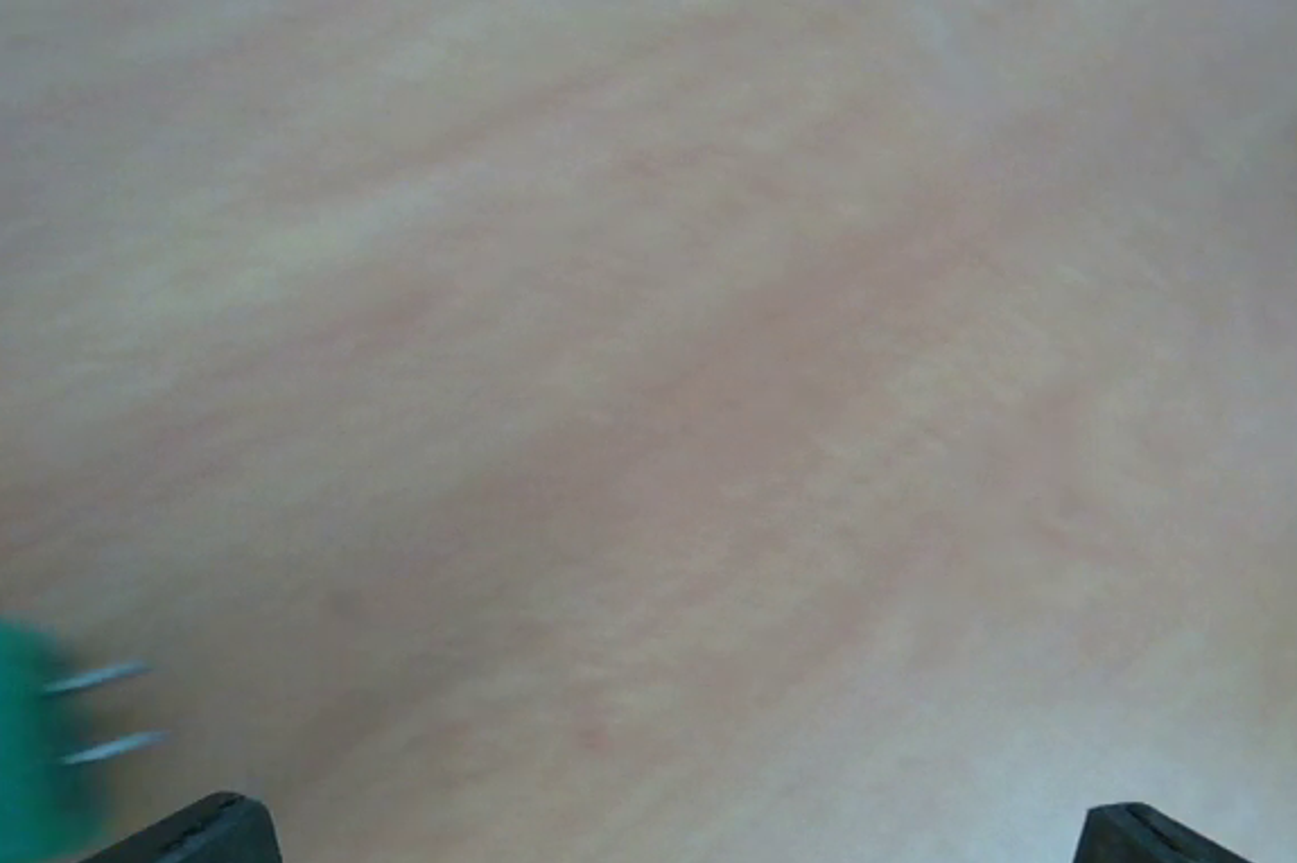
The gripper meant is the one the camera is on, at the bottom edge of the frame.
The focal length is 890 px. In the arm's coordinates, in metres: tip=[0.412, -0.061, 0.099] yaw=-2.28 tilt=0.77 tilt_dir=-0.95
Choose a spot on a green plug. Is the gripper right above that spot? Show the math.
Green plug: pixel (7, 757)
Where the gripper would land: (579, 825)
Error right in the image ≈ -0.097 m
Error up in the image ≈ 0.010 m
Image right, in the arm's axes = (cos(yaw), sin(yaw)) = (cos(-2.28), sin(-2.28)) = (-0.651, -0.759)
Image up, in the arm's axes = (-sin(yaw), cos(yaw)) = (0.759, -0.651)
Move = error right × image right + error up × image up = -0.097 × (-0.651, -0.759) + 0.010 × (0.759, -0.651) = (0.071, 0.067) m
Target = tip + move = (0.412, -0.061) + (0.071, 0.067) = (0.483, 0.006) m
Distance to move = √(0.071² + 0.067²) = 0.098 m
Lined up (within 0.02 m)? 0.098 ≥ 0.02, so no
